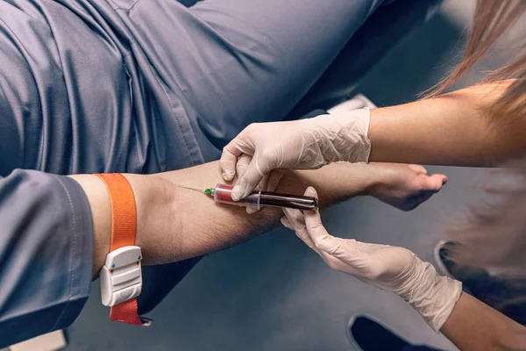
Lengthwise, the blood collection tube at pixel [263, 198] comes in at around 12 centimeters.
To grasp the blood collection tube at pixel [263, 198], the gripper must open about 2 centimeters.
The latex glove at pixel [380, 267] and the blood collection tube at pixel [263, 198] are 14 centimeters apart.
